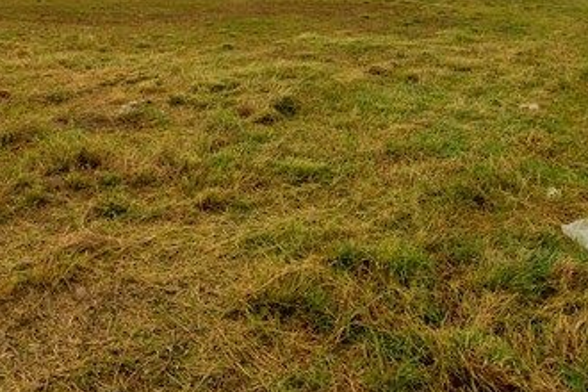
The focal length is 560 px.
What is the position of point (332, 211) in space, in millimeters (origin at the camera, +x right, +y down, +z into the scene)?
(204, 75, 3421)

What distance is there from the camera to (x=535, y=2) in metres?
18.9

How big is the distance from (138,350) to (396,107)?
4.06 metres

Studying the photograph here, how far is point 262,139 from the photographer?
15.2 ft

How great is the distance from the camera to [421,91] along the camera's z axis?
6333 mm

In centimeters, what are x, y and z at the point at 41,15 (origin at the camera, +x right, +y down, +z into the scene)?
(-715, -512, 1448)

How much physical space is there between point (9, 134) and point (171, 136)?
137 cm

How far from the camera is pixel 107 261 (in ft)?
9.11

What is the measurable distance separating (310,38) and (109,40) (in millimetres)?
3801

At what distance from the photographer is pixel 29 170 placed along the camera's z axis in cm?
378

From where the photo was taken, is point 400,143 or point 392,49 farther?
point 392,49

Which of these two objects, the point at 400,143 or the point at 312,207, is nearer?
the point at 312,207

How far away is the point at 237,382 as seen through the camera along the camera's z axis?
2123mm

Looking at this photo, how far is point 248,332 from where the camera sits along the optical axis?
93.5 inches

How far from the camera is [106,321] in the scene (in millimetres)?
2362

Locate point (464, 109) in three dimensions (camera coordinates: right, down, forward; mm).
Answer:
(1611, -872, 5648)

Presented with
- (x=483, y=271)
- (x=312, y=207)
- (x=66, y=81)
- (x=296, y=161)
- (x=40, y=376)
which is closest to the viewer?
(x=40, y=376)

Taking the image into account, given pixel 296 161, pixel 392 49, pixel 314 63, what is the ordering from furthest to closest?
pixel 392 49 > pixel 314 63 > pixel 296 161

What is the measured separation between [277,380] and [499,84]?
5.62 m

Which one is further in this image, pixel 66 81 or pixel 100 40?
pixel 100 40

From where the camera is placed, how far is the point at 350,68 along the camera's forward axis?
749cm

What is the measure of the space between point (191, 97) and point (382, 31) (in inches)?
275

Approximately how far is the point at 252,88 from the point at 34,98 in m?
2.41
